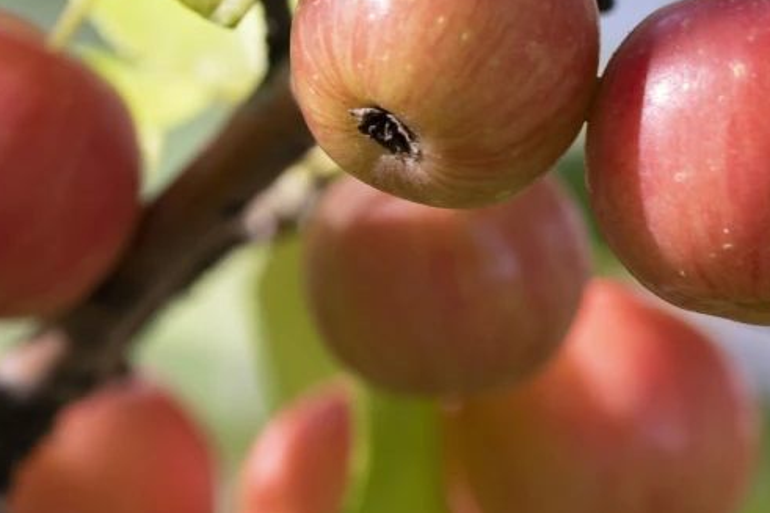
the apple at (769, 151) / the blurred apple at (446, 286) distance ... 9 cm.
farther from viewpoint the blurred apple at (446, 286) vs the apple at (769, 151) ... The blurred apple.
depth reading for pixel (39, 176) ... 25 cm.
depth to pixel (385, 60) ... 20 cm.
pixel (527, 115) depth (from camera) ... 20 cm.
depth of pixel (507, 280) ... 28 cm.
straight-line distance pixel (39, 176) to pixel (527, 115) ... 8 cm.
